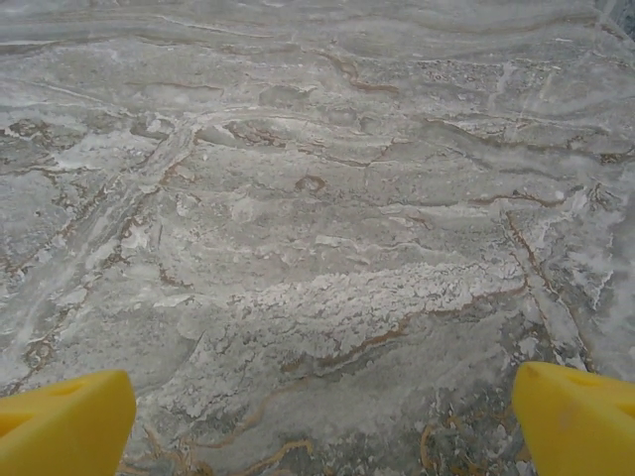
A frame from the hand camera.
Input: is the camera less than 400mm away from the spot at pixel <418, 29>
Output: Yes
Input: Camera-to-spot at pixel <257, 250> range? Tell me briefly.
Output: That's 176mm.
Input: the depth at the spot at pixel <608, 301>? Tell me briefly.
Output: Its depth is about 158mm.
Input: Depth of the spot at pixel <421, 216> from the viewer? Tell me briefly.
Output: 185mm or so.
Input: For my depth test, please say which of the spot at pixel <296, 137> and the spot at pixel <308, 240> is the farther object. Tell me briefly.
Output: The spot at pixel <296, 137> is deeper.
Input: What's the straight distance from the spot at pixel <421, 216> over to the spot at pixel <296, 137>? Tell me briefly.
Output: It's about 85mm.
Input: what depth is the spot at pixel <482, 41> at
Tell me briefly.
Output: The depth is 278mm.
